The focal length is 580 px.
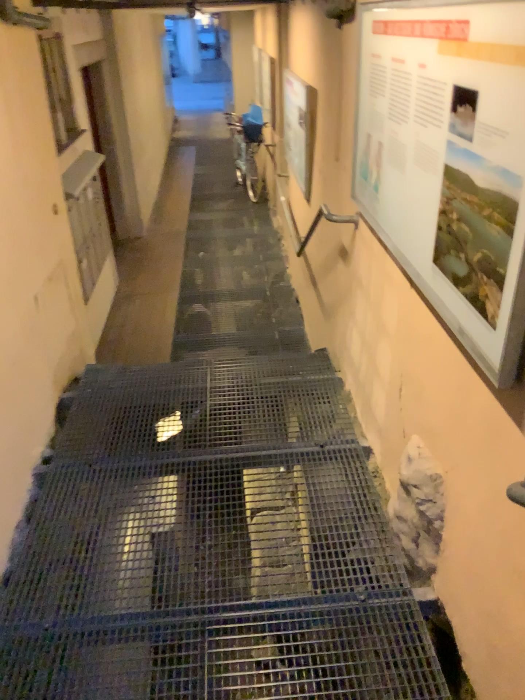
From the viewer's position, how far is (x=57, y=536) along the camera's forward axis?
8.34 feet

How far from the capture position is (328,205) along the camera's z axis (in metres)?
4.27

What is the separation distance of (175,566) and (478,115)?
200cm

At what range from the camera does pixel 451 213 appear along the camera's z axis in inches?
68.4

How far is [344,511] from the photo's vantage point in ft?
8.60

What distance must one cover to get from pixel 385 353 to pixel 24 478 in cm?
184

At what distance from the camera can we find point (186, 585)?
2.31 meters

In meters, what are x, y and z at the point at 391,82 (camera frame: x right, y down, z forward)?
(0.52, -1.05, 2.33)

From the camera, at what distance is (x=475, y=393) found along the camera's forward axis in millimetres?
1727

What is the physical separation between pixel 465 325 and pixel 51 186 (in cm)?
269

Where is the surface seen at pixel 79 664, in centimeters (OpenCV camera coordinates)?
(-65, 115, 206)

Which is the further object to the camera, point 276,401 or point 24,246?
point 276,401

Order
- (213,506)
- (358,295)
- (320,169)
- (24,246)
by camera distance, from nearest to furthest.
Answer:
(213,506)
(24,246)
(358,295)
(320,169)

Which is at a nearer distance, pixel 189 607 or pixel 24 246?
pixel 189 607

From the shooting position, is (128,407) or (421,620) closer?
(421,620)

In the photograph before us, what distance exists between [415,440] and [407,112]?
1256 millimetres

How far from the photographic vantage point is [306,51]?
4.45m

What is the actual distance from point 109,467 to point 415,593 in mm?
1575

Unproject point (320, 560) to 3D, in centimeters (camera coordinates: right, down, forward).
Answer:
(24, 91, 240)

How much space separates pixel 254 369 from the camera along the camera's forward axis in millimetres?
3709

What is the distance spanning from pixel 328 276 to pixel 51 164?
6.35 feet

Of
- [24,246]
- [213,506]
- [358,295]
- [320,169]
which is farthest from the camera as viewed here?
[320,169]

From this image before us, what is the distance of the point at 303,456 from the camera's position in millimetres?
2938
